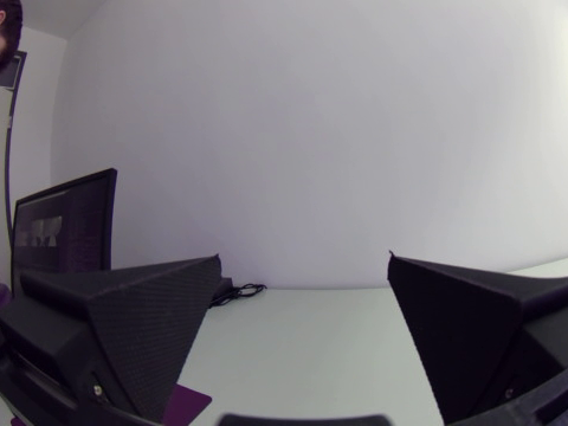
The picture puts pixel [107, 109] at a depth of 110.0 centimetres.
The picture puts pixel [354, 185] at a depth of 76.2 centimetres.
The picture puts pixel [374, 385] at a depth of 35.3 centimetres.
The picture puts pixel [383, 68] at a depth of 68.2 centimetres.
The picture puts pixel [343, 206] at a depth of 78.2 centimetres.
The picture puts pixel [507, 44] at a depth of 51.3 centimetres.
